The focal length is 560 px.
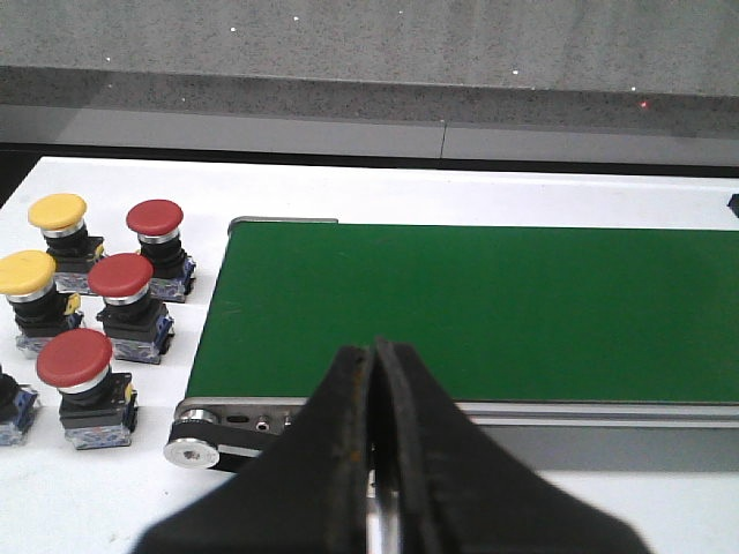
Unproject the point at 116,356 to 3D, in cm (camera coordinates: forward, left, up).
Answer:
(39.7, 17.7, -7.3)

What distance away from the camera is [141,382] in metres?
0.39

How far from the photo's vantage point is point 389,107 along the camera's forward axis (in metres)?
0.55

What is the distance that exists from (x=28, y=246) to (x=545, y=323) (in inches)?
16.62

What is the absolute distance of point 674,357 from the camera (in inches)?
13.07

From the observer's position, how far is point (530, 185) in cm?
58.2

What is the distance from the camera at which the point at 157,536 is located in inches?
2.06

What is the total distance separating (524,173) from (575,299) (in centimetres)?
26.1

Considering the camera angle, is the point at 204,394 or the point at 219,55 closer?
the point at 204,394

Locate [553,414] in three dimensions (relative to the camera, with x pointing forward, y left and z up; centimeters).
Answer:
(31.1, -10.0, -8.9)

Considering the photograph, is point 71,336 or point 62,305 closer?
point 71,336

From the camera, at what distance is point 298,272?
0.38 metres

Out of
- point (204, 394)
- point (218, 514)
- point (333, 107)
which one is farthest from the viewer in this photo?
point (333, 107)

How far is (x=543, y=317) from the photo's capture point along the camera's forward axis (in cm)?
35.2

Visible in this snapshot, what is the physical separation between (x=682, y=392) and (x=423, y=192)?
12.27 inches

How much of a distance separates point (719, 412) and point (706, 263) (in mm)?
124

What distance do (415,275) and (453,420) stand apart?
11.62 inches

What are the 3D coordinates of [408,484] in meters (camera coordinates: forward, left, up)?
(0.068, -0.004, -0.028)

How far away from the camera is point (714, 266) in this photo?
394 mm

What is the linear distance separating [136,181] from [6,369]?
226 mm

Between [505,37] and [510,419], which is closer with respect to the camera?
[510,419]

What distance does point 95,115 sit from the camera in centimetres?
56.5

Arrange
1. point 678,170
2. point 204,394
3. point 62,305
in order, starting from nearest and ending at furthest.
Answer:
point 204,394 < point 62,305 < point 678,170
